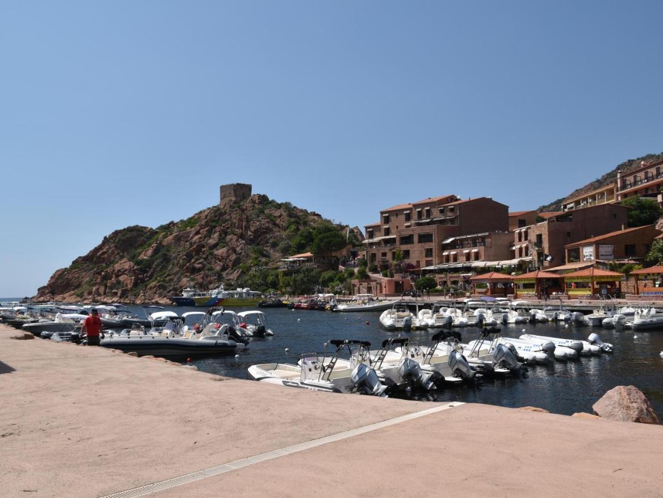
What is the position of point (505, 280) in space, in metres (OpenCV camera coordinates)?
(22.22, 4.03, 70.31)

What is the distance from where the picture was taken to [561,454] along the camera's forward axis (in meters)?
6.45

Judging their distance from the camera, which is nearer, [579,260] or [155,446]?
[155,446]

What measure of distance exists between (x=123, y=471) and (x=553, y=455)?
481cm

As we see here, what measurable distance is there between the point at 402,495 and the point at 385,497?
0.56 ft

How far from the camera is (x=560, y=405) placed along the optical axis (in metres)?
18.2

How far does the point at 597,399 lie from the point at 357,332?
103 ft

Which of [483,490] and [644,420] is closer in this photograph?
[483,490]

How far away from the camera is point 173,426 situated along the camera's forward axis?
7.81 meters

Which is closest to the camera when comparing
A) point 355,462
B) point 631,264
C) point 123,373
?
point 355,462

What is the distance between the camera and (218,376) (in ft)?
41.7

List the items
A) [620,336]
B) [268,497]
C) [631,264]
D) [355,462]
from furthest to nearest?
[631,264] → [620,336] → [355,462] → [268,497]

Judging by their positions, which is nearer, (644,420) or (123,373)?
(644,420)

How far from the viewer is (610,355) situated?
95.3ft

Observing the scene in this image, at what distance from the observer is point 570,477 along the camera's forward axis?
5.70 meters

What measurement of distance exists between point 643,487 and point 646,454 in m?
1.14

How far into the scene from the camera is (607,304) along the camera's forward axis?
5260 centimetres

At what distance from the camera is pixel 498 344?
23612 millimetres

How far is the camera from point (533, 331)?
4376 centimetres

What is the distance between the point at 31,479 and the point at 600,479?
579 cm

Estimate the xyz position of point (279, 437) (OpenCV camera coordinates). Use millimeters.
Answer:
(-678, 2463, 7201)

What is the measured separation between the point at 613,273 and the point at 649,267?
3.30 meters

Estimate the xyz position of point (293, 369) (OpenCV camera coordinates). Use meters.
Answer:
(-1.53, 4.76, 21.84)
